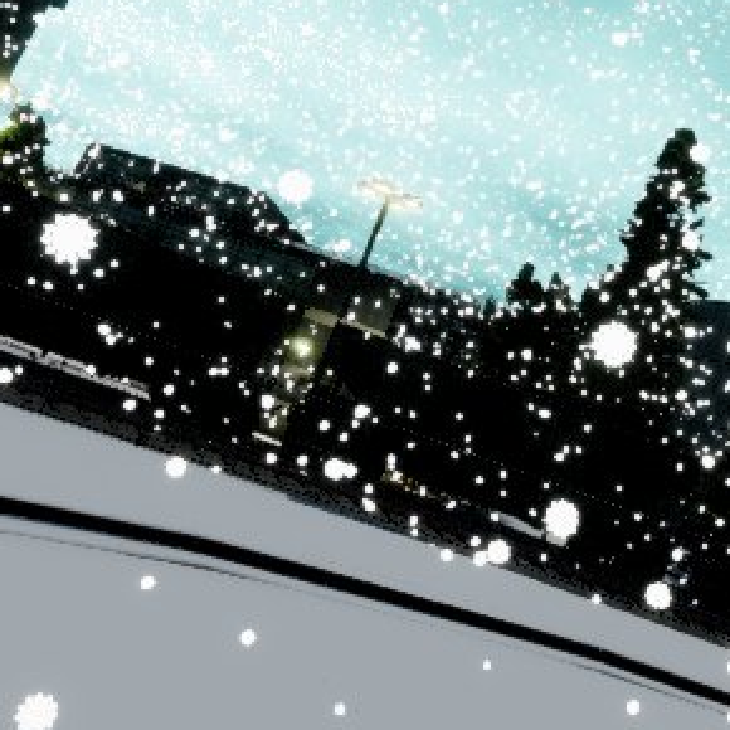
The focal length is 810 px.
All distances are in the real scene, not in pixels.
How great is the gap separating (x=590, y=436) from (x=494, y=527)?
408 cm

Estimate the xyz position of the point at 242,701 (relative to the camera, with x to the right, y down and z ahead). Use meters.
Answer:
(-0.86, 2.48, 6.70)

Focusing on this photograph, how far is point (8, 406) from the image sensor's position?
16816mm

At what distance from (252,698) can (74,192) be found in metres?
36.8

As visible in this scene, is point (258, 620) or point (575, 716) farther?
point (575, 716)

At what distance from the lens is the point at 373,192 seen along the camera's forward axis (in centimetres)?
2944

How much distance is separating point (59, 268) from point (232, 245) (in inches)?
600

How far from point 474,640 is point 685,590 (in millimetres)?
20485

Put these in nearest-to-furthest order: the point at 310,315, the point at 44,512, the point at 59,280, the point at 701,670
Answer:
the point at 44,512, the point at 701,670, the point at 59,280, the point at 310,315

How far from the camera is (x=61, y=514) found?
31.4 ft

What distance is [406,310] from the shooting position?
34762mm

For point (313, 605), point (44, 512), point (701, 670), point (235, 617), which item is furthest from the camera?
point (701, 670)

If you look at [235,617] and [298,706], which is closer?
[298,706]

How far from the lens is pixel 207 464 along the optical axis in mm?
18106

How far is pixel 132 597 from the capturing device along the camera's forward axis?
8.23 metres

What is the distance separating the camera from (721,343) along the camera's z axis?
37702mm

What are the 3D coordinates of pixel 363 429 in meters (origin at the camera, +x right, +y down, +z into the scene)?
(0.12, 1.73, 24.42)

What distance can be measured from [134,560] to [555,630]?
255 inches

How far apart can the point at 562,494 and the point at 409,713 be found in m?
18.0

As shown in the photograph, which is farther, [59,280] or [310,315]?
[310,315]

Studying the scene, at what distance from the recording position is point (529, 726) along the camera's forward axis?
8.61 metres

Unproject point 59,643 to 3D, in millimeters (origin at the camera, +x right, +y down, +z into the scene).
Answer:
(-2168, 1958, 6577)

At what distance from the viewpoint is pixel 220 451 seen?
19402 mm
